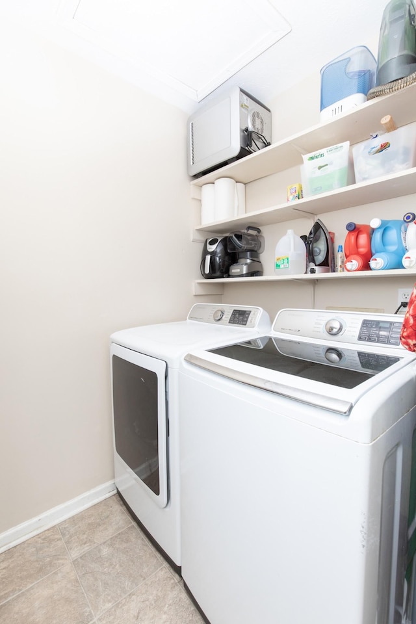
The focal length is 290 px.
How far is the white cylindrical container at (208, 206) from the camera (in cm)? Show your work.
Edges: (207, 183), (207, 224)
Physical span across the view ≈ 30.9 cm
Span in pixels = 224 - 183 = 41 px
Distance from the camera = focal length * physical span / span in pixels = 290 * 30.9 / 41 = 218.6 cm
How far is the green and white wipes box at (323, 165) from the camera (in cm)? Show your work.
Edges: (301, 176), (351, 163)
Physical span across the view ≈ 27.1 cm
Span in pixels = sqrt((351 - 301)^2 + (176 - 163)^2) = 52 px
Distance from the camera = focal length * physical span / span in pixels = 290 * 27.1 / 52 = 151.1 cm
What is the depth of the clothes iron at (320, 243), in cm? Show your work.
Edges: (319, 219), (320, 273)
Physical span across the view ≈ 31.3 cm
Span in pixels = sqrt((320 - 319)^2 + (273 - 219)^2) = 54 px
Distance from the camera = focal length * physical span / span in pixels = 290 * 31.3 / 54 = 168.1 cm
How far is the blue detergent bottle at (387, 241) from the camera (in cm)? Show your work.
Edges: (387, 219), (387, 270)
Physical span across the view ≈ 23.5 cm
Span in pixels = 270 - 219 = 51 px
Distance from the camera = focal length * physical span / span in pixels = 290 * 23.5 / 51 = 133.6 cm
